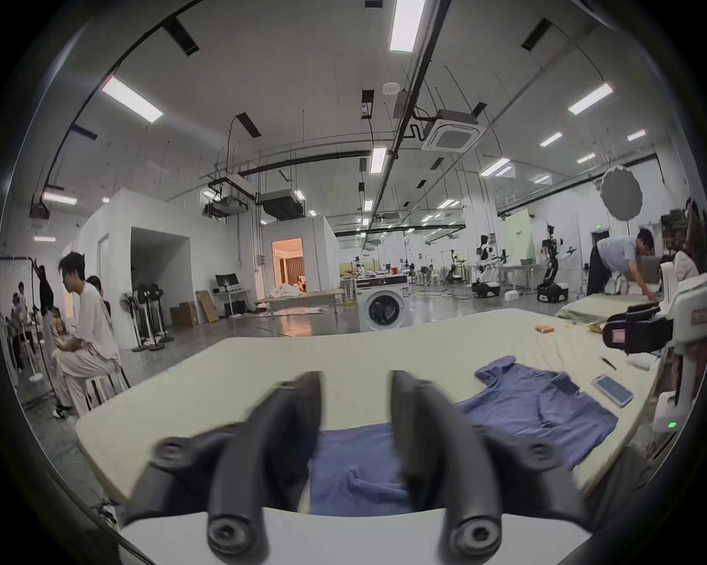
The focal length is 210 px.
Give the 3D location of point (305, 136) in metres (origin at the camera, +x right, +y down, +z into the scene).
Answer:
(-1.480, -4.496, 5.276)

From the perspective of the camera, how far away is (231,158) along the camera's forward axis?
5.375 metres

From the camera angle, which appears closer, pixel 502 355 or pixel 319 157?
pixel 502 355

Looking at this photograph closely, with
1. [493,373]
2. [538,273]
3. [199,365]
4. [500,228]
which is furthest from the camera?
[500,228]

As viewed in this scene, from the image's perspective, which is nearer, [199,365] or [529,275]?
[199,365]

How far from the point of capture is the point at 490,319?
106.7cm

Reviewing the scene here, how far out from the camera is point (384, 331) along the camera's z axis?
46.03 inches

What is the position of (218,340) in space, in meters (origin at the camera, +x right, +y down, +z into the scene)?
(-2.413, 1.019, 3.126)

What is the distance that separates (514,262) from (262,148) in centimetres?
829.2

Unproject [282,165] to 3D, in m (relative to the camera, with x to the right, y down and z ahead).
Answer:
(-1.745, -2.862, 4.364)

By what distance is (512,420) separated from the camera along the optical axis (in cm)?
30.1

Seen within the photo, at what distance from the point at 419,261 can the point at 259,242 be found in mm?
6378

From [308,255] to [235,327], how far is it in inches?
145.95

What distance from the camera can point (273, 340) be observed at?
1151 mm

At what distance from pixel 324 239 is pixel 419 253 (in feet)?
13.363

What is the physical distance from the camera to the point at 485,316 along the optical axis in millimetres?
1122

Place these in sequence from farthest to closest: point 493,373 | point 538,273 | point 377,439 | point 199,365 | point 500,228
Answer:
point 500,228 > point 538,273 > point 199,365 > point 493,373 > point 377,439

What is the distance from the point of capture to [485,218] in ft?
20.618

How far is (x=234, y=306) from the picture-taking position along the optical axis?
5.506m

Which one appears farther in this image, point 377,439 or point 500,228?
point 500,228

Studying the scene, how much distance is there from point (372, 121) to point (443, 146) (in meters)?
2.802

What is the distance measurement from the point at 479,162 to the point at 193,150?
10.030 meters

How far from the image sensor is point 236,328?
402.3cm
